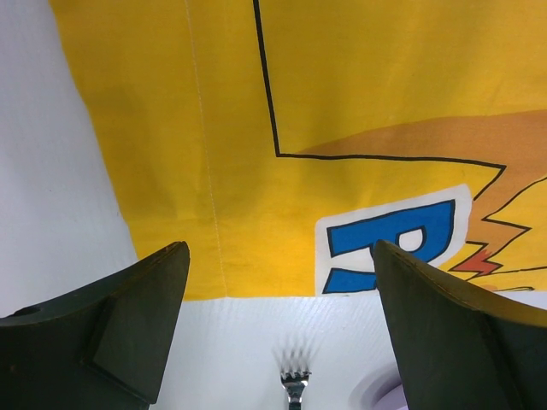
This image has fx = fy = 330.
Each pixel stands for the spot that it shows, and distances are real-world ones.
[INFO] range the point at [197, 38] to the point at [298, 22]: 3.5 centimeters
[INFO] the point at [168, 317] distance from the point at [235, 288]: 8.4 centimeters
[INFO] the point at [156, 132] distance from viewpoint: 13.7 centimeters
[INFO] the point at [182, 161] depth (from camera): 14.6 centimeters
[INFO] the point at [197, 38] camera range: 11.5 centimeters
[INFO] nearer of the point at [168, 317] and the point at [235, 288]: The point at [168, 317]
